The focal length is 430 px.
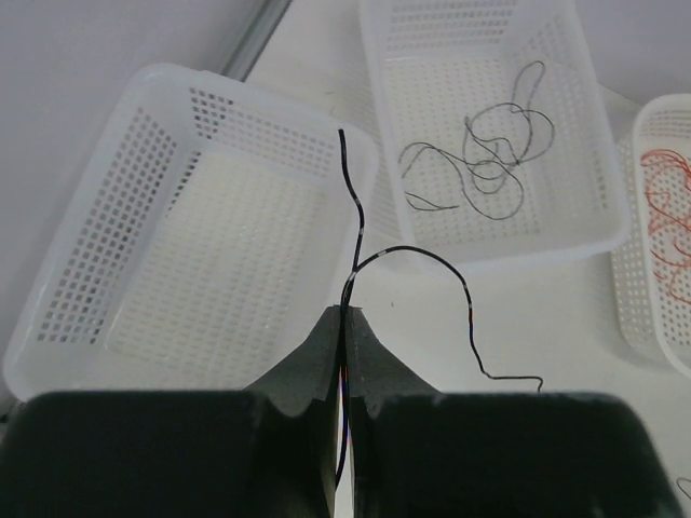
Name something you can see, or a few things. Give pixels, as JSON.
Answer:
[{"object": "black cable", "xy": [362, 217]}]

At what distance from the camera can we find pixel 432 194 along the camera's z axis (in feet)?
1.80

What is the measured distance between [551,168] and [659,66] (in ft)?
0.67

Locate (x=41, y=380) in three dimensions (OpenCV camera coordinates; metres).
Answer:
(-0.276, 0.103, 0.378)

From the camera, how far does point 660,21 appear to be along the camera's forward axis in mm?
506

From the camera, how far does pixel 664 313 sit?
0.56 m

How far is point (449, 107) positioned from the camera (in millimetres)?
572

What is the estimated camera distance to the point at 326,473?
0.06 m

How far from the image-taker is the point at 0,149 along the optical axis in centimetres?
31.3

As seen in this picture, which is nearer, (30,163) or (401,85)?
(30,163)

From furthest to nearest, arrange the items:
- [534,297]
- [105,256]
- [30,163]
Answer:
1. [534,297]
2. [105,256]
3. [30,163]

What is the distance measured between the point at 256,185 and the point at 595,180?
40.5 cm

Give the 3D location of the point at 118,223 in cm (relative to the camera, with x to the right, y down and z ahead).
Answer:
(-24.3, -4.4, 44.4)

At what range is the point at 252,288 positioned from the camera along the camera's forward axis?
19.65 inches

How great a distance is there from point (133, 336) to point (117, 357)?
2.8 centimetres

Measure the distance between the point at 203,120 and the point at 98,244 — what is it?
0.18 metres

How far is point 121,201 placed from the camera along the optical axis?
17.35 inches

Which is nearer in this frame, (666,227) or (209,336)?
(209,336)
